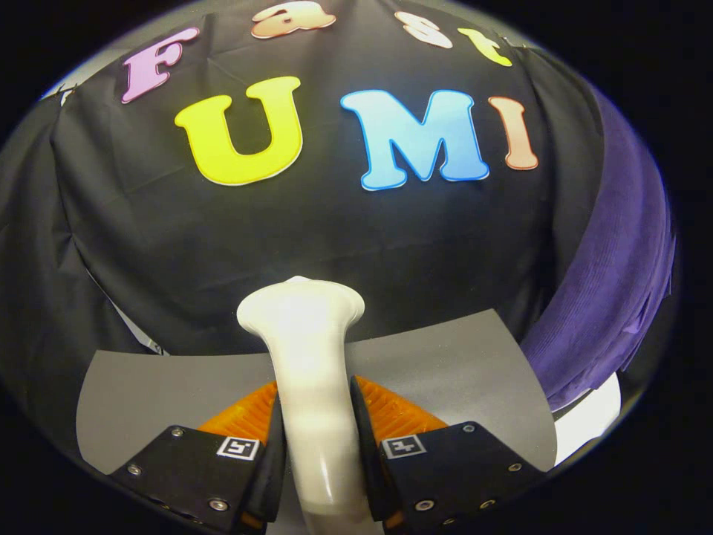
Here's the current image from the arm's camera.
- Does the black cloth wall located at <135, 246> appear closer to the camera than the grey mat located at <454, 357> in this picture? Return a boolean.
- false
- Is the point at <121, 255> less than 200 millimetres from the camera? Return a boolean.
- false
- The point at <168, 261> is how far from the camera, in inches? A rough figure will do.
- The depth is 20 inches.
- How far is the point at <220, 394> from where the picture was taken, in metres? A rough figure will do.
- Looks like 0.17 metres.
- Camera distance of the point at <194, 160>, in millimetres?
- It's 424 millimetres away.
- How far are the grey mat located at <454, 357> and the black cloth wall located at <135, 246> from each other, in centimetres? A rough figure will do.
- approx 75 centimetres
